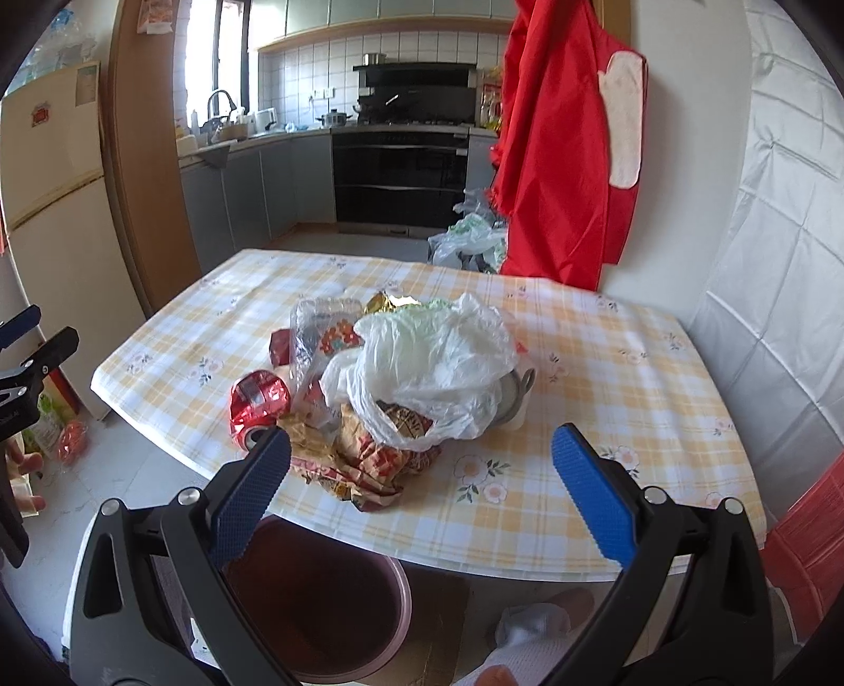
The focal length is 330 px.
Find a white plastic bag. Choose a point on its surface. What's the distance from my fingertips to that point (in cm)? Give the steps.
Where the fingertips would meet: pixel (425, 427), depth ≈ 12.9 cm
White plastic bag: pixel (438, 363), depth ≈ 32.2 cm
Ahead = object depth − fingertip depth = 32.2 − 12.9 = 19.3 cm
Right of the fingertips ≈ 1.4 cm
Down from the fingertips ≈ -1.2 cm
Distance = √(ahead² + right² + down²) = √(19.3² + 1.4² + (-1.2)²) = 19.4 cm
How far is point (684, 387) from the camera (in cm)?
43.4
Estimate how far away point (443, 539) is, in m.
0.28
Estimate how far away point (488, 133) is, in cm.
159.7
